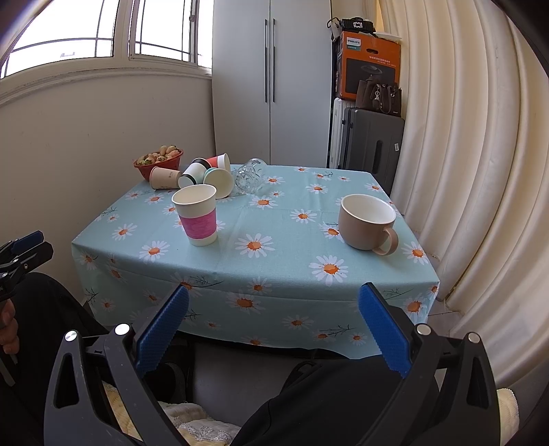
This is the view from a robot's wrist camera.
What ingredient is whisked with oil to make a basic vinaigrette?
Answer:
Vinegar
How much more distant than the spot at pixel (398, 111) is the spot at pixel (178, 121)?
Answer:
17.2cm farther.
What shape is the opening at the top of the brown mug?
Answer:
Round
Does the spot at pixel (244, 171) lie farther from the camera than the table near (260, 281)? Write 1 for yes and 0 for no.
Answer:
1
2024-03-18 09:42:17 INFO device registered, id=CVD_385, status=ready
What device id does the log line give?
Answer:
CVD_385
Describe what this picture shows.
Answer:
A table covered with a blue daisy-print cloth holds a brown mug, several cups, a clear glass item and a red bowl of food, with a tall cabinet, stacked luggage and a cream curtain behind it and blue-tipped gripper fingers in front.
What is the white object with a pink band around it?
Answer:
A paper cup
